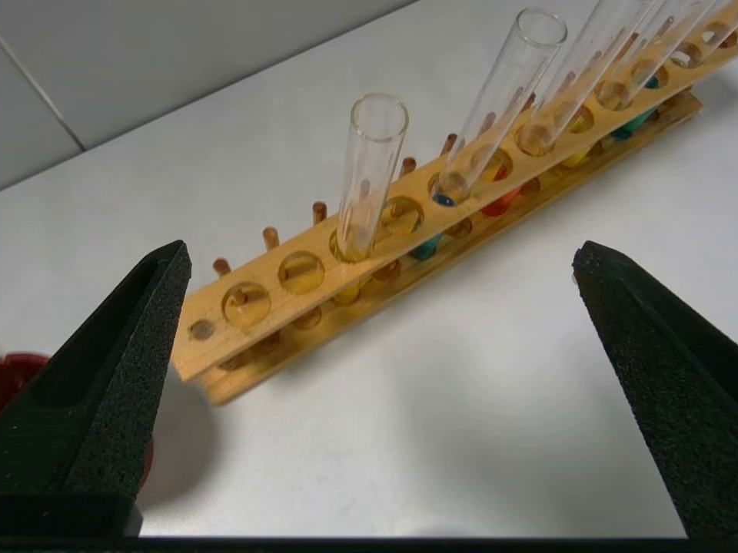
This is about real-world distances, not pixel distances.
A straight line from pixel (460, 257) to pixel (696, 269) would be 16.4 centimetres long.
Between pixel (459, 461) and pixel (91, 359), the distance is 25.4 centimetres.
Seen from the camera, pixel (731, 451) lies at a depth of 7.6 centimetres.
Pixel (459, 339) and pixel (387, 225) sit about 10.9 centimetres from each other.
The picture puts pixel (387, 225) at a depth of 25.2 centimetres.
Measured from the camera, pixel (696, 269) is 35.1 centimetres away.
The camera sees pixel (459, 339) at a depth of 32.3 centimetres.
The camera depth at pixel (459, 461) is 29.4 centimetres.
